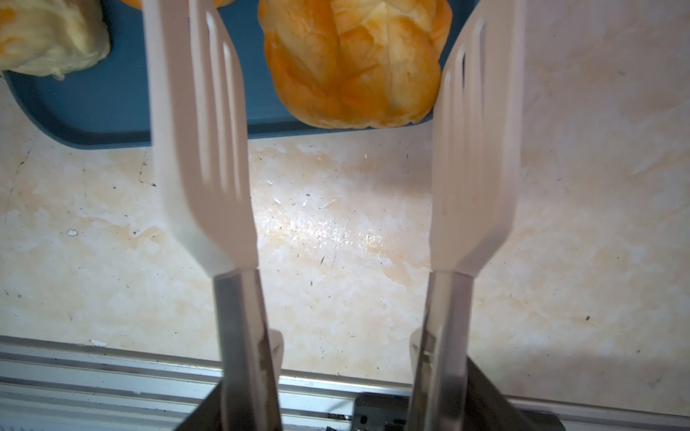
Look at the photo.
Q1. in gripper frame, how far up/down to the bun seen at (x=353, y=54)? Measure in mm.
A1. 96 mm up

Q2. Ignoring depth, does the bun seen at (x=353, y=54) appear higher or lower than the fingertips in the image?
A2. higher

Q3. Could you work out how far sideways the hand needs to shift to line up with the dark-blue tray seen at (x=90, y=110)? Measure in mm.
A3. 164 mm left

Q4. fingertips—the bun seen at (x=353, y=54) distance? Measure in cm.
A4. about 10.8 cm

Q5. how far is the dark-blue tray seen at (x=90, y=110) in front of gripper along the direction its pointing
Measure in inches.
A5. about 4.1 in

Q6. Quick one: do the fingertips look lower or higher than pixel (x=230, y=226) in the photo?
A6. lower

